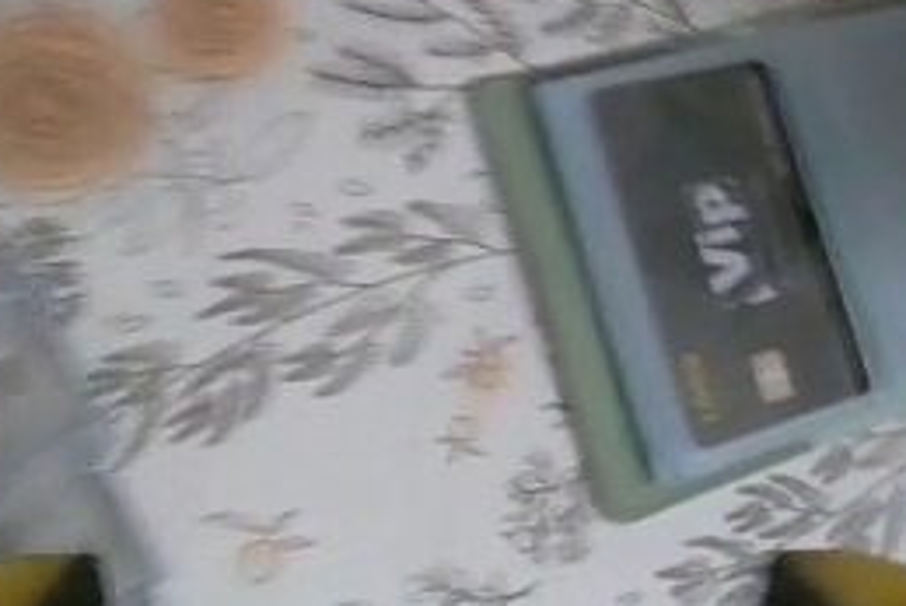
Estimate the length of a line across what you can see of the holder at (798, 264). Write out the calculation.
Actual span ≈ 10.5 cm
Edges: (721, 31), (856, 437)
Apparent span = √((856 - 721)² + (437 - 31)²) = 428 px
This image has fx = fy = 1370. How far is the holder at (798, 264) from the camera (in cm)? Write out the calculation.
Distance from the camera = focal length × actual span / apparent span = 1370 × 10.5 / 428 = 33.6 cm
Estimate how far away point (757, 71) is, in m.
0.34
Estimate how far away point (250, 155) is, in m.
0.30
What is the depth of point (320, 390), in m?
0.29
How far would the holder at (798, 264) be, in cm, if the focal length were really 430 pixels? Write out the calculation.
Distance from the camera = focal length × actual span / apparent span = 430 × 10.5 / 428 = 10.5 cm
